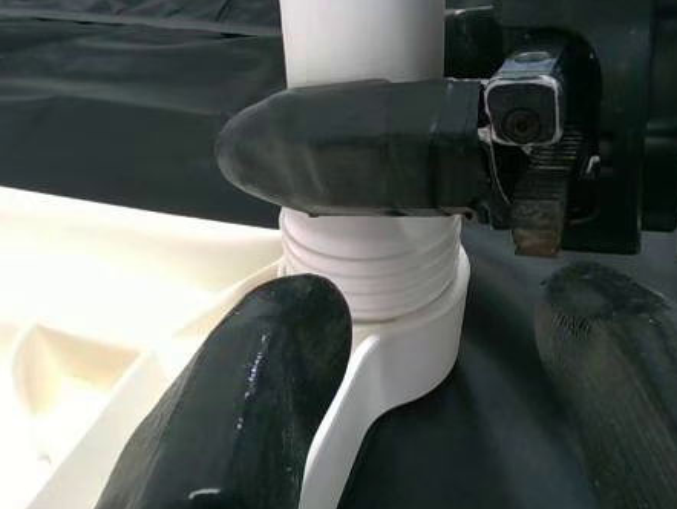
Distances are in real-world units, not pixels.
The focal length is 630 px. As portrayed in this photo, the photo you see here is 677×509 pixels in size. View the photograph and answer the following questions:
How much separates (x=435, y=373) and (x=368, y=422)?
0.088ft

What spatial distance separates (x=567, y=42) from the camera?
105 millimetres

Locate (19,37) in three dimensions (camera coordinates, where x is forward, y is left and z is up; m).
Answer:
(0.432, 0.214, 0.146)

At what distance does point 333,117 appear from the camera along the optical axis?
122 mm

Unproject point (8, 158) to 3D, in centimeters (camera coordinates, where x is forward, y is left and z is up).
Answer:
(30.5, 15.6, 4.5)

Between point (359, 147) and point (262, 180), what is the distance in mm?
29

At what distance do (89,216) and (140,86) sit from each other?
0.181 meters

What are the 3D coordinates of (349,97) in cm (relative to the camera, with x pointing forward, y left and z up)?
(12.4, -0.2, 3.1)

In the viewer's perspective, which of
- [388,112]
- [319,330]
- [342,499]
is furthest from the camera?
[342,499]

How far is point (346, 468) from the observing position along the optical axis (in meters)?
0.168

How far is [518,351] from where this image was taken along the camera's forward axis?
205mm

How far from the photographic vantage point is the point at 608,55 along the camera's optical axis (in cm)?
10.1

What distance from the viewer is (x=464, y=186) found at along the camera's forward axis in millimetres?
113

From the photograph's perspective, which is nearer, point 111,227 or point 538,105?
point 538,105

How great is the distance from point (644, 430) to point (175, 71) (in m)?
0.375

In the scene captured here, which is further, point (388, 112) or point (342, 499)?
point (342, 499)

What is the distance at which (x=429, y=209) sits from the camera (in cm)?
12.0

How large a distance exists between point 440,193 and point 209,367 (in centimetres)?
6.1

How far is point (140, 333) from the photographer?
19.5cm

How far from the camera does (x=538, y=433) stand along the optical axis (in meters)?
0.180

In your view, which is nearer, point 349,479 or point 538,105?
point 538,105

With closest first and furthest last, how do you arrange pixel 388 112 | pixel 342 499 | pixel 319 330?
pixel 319 330 → pixel 388 112 → pixel 342 499
